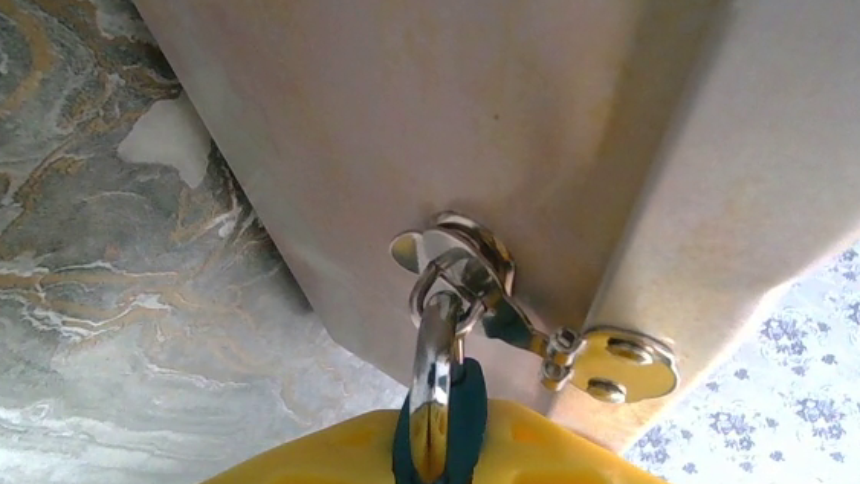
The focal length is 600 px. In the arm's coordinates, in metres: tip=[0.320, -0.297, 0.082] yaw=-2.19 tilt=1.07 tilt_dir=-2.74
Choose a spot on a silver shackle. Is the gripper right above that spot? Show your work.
Silver shackle: pixel (431, 345)
Spot straight below the gripper: (144, 251)
Error right in the picture ≈ 0.004 m
Error up in the picture ≈ 0.027 m (measured in the arm's xy plane; from this camera angle, the point appears below the landing spot)
Picture right, in the arm's axes = (cos(yaw), sin(yaw)) = (cos(-2.19), sin(-2.19)) = (-0.580, -0.814)
Picture up, in the arm's axes = (-sin(yaw), cos(yaw)) = (0.814, -0.580)
Move = error right × picture right + error up × picture up = 0.004 × (-0.580, -0.814) + 0.027 × (0.814, -0.580) = (0.020, -0.019) m
New position = tip + move = (0.320, -0.297) + (0.020, -0.019) = (0.340, -0.316) m
Length of the move = √(0.020² + (-0.019)²) = 0.028 m
Lined up (within 0.02 m)? 0.028 ≥ 0.02, so no
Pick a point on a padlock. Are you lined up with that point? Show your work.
Padlock: pixel (466, 420)
Spot straight below the gripper: (144, 251)
Error right in the picture ≈ 0.001 m
Error up in the picture ≈ 0.018 m (measured in the arm's xy plane; from this camera angle, the point appears below the landing spot)
Picture right, in the arm's axes = (cos(yaw), sin(yaw)) = (cos(-2.19), sin(-2.19)) = (-0.580, -0.814)
Picture up, in the arm's axes = (-sin(yaw), cos(yaw)) = (0.814, -0.580)
Move = error right × picture right + error up × picture up = 0.001 × (-0.580, -0.814) + 0.018 × (0.814, -0.580) = (0.014, -0.011) m
New position = tip + move = (0.320, -0.297) + (0.014, -0.011) = (0.334, -0.308) m
Length of the move = √(0.014² + (-0.011)²) = 0.018 m
Lined up (within 0.02 m)? 0.018 < 0.02, so yes
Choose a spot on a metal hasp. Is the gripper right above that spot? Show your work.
Metal hasp: pixel (619, 365)
Spot straight below the gripper: (144, 251)
Error right in the picture ≈ 0.014 m
Error up in the picture ≈ 0.027 m (measured in the arm's xy plane; from this camera angle, the point appears below the landing spot)
Picture right, in the arm's axes = (cos(yaw), sin(yaw)) = (cos(-2.19), sin(-2.19)) = (-0.580, -0.814)
Picture up, in the arm's axes = (-sin(yaw), cos(yaw)) = (0.814, -0.580)
Move = error right × picture right + error up × picture up = 0.014 × (-0.580, -0.814) + 0.027 × (0.814, -0.580) = (0.014, -0.027) m
New position = tip + move = (0.320, -0.297) + (0.014, -0.027) = (0.334, -0.324) m
Length of the move = √(0.014² + (-0.027)²) = 0.030 m
Lined up (within 0.02 m)? 0.030 ≥ 0.02, so no
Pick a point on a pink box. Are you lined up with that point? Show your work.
Pink box: pixel (463, 51)
Spot straight below the gripper: (144, 251)
Error right in the picture ≈ 0.017 m
Error up in the picture ≈ 0.061 m
Picture right, in the arm's axes = (cos(yaw), sin(yaw)) = (cos(-2.19), sin(-2.19)) = (-0.580, -0.814)
Picture up, in the arm's axes = (-sin(yaw), cos(yaw)) = (0.814, -0.580)
Move = error right × picture right + error up × picture up = 0.017 × (-0.580, -0.814) + 0.061 × (0.814, -0.580) = (0.040, -0.049) m
New position = tip + move = (0.320, -0.297) + (0.040, -0.049) = (0.360, -0.346) m
Length of the move = √(0.040² + (-0.049)²) = 0.063 m
Lined up (within 0.02 m)? 0.063 ≥ 0.02, so no
